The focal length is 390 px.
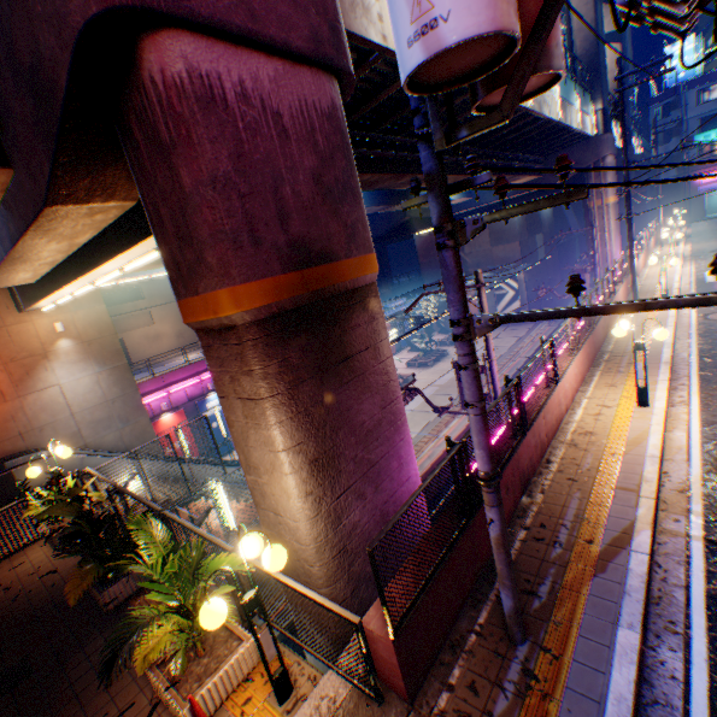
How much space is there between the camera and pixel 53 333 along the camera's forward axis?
17.0m

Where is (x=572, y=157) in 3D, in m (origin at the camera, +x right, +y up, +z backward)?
(15.20, 14.34, -27.85)

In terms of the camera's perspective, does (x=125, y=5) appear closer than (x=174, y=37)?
Yes

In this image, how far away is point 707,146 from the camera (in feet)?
154

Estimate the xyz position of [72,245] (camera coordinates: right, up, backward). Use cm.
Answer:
(-676, 268, -891)

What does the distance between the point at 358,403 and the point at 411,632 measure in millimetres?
3167

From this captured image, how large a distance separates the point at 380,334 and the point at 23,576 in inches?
377

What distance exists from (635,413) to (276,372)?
891cm

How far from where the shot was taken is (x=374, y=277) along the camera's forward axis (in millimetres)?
6832

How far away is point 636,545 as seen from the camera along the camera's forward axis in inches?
234

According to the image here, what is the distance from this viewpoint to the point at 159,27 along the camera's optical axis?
4.08 meters

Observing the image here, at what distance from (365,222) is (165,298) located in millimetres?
44940

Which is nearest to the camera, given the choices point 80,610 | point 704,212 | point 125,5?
point 125,5

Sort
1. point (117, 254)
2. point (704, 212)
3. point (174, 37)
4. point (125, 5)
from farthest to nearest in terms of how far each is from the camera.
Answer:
1. point (704, 212)
2. point (117, 254)
3. point (174, 37)
4. point (125, 5)

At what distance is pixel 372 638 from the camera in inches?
176

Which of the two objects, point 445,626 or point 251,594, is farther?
point 445,626

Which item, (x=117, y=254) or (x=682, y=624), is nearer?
(x=682, y=624)

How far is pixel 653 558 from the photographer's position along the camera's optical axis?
588cm

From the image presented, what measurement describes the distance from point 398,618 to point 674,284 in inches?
931

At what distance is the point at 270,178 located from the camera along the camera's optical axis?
5088 mm

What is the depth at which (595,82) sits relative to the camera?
86.0ft

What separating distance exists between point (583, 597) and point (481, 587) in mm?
1324

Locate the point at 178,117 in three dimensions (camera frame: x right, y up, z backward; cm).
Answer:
(-202, 271, -427)
